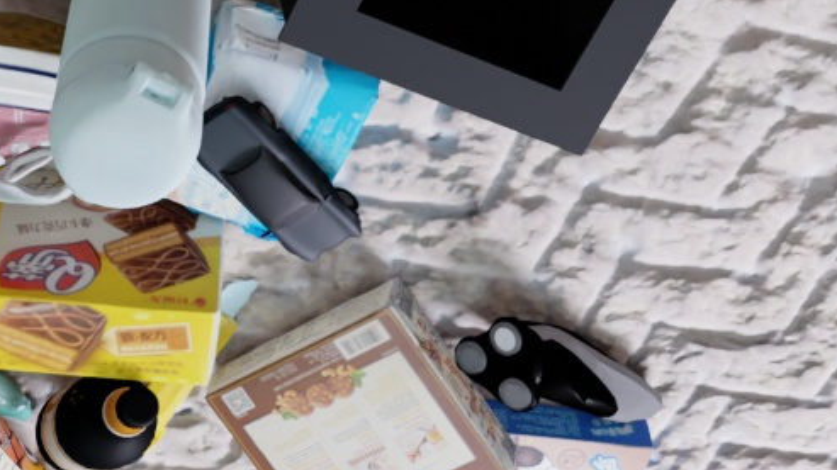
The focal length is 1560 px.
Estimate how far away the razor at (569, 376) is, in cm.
98.3
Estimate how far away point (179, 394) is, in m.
0.996
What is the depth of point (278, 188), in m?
0.792
